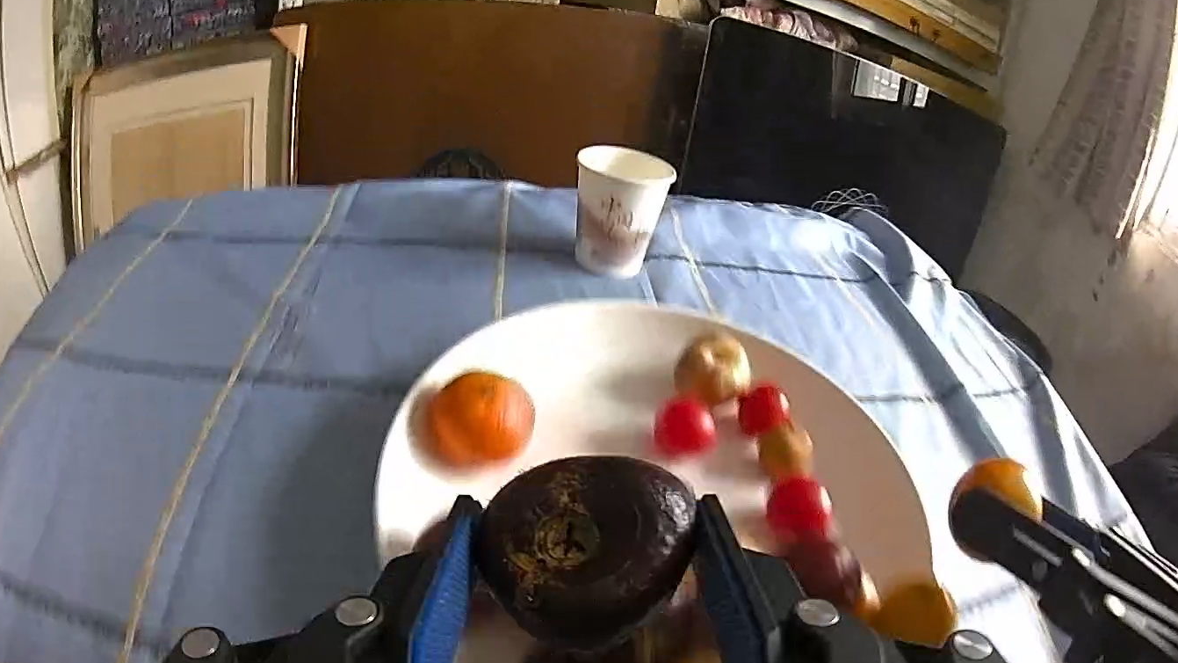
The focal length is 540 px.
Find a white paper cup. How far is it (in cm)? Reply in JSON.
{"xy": [625, 211], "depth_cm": 36.6}
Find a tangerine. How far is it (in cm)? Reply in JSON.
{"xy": [480, 418], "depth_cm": 22.1}
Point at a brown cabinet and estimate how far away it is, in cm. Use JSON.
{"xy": [471, 88], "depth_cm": 101.6}
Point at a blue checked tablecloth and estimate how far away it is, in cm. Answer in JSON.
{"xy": [198, 369], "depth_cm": 26.5}
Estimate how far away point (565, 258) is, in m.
0.42
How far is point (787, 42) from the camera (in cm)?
94.4
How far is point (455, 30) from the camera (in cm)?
93.5
